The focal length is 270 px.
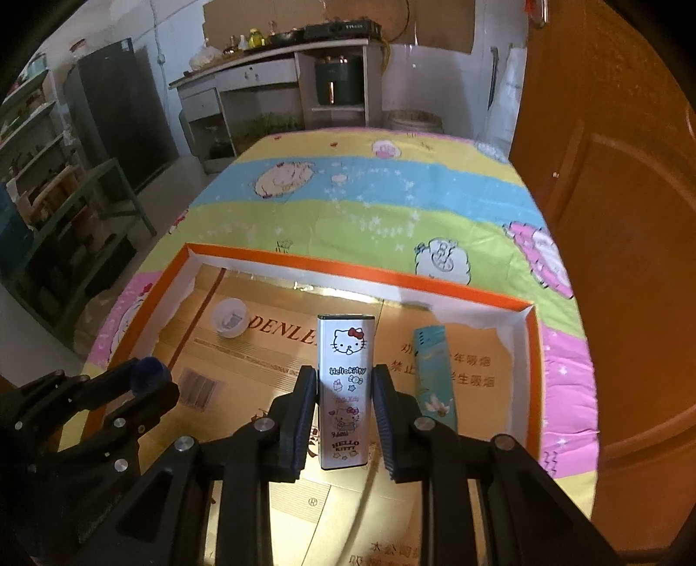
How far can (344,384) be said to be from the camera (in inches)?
4.50

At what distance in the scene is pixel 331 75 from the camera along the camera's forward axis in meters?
0.966

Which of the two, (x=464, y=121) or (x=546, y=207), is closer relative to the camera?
(x=546, y=207)

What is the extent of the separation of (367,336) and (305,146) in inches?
16.38

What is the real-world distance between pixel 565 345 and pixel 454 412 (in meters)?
0.127

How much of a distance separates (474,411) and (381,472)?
0.231ft

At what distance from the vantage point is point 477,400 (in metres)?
0.151

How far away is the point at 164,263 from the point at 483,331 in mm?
332

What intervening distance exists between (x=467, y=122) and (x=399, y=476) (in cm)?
185.0

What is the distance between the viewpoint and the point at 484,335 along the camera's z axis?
0.583 ft

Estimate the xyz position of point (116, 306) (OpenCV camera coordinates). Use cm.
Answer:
(-27.2, 0.3, 23.0)

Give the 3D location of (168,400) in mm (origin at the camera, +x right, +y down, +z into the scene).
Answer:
(-106, 57, 125)

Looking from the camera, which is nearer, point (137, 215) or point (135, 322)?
point (135, 322)

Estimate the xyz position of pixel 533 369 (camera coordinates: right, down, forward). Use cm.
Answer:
(12.1, 4.2, 13.8)

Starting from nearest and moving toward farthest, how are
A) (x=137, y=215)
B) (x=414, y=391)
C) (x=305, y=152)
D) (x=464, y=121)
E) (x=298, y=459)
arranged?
(x=298, y=459)
(x=414, y=391)
(x=305, y=152)
(x=137, y=215)
(x=464, y=121)

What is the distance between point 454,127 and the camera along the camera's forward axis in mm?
1322

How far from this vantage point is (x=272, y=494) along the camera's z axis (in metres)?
0.125

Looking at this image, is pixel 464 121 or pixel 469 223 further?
pixel 464 121

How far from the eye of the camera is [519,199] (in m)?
0.287

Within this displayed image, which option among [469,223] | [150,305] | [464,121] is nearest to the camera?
[150,305]

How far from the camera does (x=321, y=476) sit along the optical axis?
13.3 cm

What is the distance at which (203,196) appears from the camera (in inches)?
13.59

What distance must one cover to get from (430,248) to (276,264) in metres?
0.138
